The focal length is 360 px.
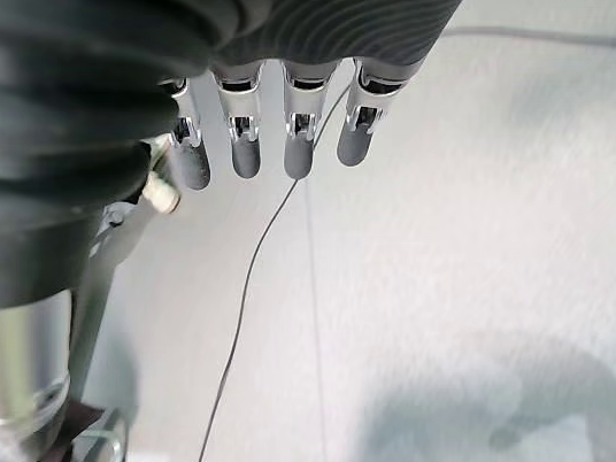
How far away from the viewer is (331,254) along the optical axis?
619mm

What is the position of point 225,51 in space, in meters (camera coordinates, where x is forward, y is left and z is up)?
(0.081, 0.018, 0.039)

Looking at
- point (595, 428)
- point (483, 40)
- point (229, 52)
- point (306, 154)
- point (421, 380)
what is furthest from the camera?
point (483, 40)

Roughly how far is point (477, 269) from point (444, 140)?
20.6 centimetres

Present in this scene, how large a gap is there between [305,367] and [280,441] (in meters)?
0.119

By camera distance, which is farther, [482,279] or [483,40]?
[483,40]

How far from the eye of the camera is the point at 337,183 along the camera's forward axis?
67.2 cm

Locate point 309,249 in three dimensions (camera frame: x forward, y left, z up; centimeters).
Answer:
(65.3, -0.3, -3.4)

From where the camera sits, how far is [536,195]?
47.1cm

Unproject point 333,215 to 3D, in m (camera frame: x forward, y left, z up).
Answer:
(0.647, -0.044, 0.027)

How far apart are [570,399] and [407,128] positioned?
0.426 metres

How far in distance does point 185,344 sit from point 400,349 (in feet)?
1.652

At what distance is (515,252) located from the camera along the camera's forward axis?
459mm

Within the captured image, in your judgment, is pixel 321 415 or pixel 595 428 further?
pixel 321 415

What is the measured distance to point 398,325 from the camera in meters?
0.504

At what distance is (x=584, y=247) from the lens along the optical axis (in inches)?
16.61

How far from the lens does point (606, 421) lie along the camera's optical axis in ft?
1.140

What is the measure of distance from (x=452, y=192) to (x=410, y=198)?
5.7 centimetres

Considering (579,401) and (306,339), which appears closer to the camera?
(579,401)

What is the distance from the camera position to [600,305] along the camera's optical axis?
1.288ft

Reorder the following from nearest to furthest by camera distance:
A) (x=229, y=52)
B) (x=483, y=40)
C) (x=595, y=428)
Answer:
(x=229, y=52), (x=595, y=428), (x=483, y=40)

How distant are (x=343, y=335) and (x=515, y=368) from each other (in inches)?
8.66

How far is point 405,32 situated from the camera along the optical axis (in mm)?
88
